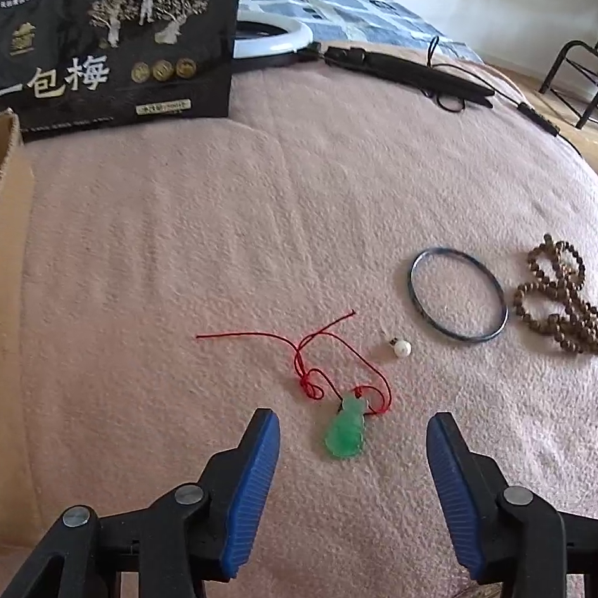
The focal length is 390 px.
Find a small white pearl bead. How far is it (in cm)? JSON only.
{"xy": [402, 349], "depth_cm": 20.3}
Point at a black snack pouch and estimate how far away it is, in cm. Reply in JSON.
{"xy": [114, 42], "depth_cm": 20.8}
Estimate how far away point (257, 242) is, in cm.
22.5
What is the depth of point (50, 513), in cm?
12.1
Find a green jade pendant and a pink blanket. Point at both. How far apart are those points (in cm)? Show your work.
Green jade pendant: pixel (346, 436), depth ~ 17.5 cm
Pink blanket: pixel (283, 224), depth ~ 23.7 cm
Gap in the image plane ~ 12.0 cm
Depth gap = 23.7 - 17.5 = 6.2 cm
Total distance = sqrt(gap in the image plane**2 + depth gap**2) = sqrt(12.0**2 + 6.2**2) = 13.5 cm
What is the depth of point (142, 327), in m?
0.180
